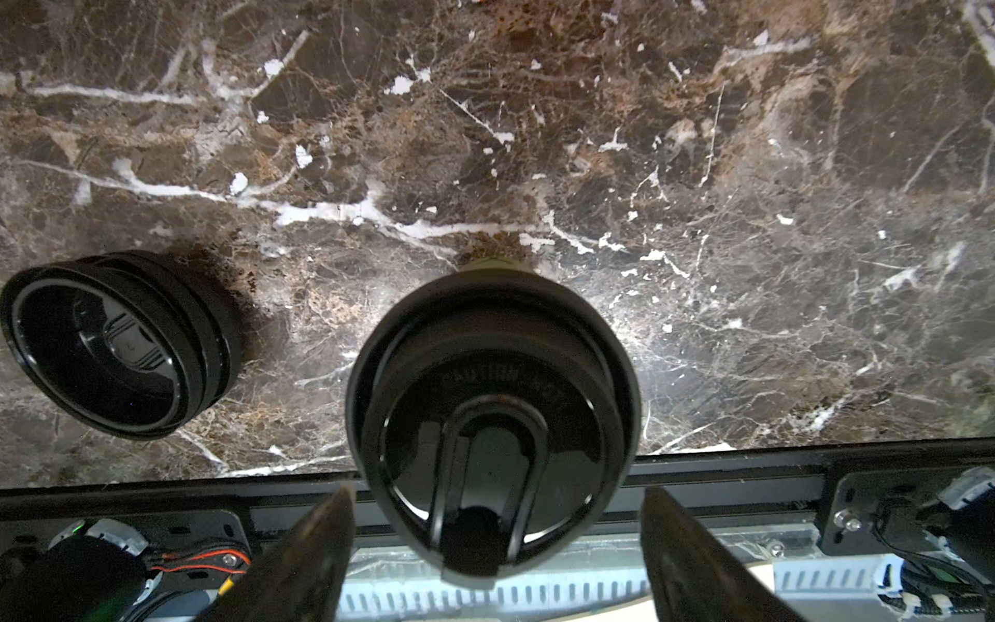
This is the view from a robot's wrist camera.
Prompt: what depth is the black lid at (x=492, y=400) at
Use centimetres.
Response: 8.7

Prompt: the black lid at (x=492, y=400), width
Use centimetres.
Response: 7.9

